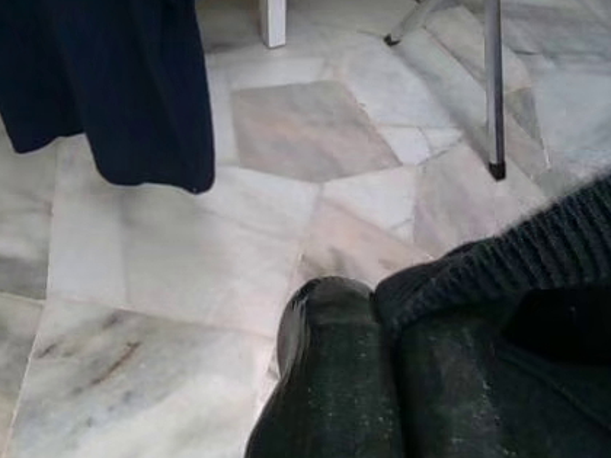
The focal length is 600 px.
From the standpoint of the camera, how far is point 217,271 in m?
0.929

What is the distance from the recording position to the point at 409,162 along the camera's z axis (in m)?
1.081

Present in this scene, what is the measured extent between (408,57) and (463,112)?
0.609ft

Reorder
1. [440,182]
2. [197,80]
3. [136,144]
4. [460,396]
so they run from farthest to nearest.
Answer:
[440,182]
[136,144]
[197,80]
[460,396]

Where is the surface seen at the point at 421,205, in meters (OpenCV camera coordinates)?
(0.205, -0.041, 1.024)

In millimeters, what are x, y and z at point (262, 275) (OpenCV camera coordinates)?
(-66, 74, 928)

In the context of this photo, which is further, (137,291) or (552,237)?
(137,291)

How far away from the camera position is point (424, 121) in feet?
3.758

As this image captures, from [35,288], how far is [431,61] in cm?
88.2

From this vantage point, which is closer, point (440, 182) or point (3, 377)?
point (3, 377)

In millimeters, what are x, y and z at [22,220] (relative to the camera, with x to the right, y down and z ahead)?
(-453, -13, 966)

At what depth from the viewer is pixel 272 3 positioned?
1156 mm

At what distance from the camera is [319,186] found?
1.037m

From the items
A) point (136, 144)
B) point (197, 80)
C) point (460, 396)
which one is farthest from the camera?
point (136, 144)

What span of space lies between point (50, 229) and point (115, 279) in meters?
0.149

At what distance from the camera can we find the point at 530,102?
1.192 metres

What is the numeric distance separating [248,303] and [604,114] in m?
0.837

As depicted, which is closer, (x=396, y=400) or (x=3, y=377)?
(x=396, y=400)

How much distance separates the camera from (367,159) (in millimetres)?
1081

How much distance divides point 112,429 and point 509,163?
32.10 inches

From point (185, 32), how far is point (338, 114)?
0.534 m

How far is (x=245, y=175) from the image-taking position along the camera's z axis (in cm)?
104.4

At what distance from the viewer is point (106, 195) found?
3.292 feet
